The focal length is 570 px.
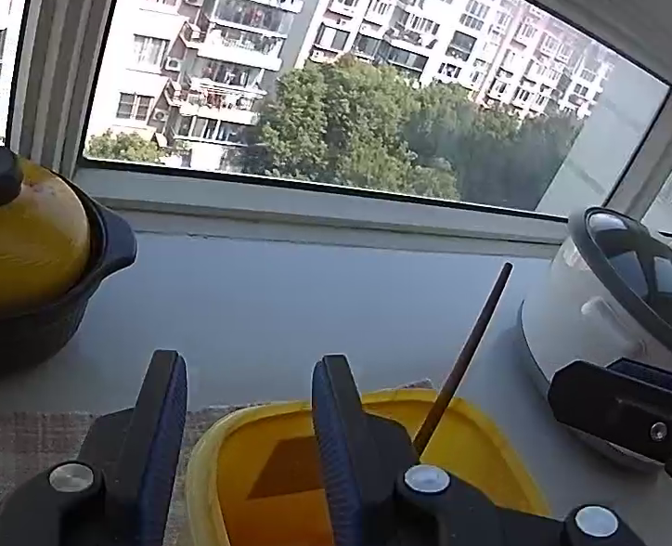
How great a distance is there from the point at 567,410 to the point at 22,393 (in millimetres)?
308

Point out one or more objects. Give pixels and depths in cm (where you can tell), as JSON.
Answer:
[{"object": "yellow plastic container", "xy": [485, 457], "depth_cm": 25.2}, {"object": "glass lid", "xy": [670, 286]}]

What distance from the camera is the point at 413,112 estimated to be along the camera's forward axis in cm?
62.6

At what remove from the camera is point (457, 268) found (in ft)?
2.253

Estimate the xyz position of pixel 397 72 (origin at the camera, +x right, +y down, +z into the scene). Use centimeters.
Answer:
(7.0, -21.0, 58.1)

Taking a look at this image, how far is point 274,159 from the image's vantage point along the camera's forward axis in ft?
1.934

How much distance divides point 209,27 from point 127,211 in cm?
18.5

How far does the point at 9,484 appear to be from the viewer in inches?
10.44

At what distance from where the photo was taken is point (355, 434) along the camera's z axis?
10.0cm

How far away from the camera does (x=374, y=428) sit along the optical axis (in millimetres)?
103

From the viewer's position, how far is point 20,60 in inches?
15.40

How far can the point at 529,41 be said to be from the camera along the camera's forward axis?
0.625 metres

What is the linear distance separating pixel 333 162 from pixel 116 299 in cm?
30.3

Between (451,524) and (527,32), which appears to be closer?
(451,524)

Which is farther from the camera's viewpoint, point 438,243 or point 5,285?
point 438,243

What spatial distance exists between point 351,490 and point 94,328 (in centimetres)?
34.6

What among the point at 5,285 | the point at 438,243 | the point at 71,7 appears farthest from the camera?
the point at 438,243

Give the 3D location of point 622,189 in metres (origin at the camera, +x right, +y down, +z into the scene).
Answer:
(0.506, -0.133, 0.908)
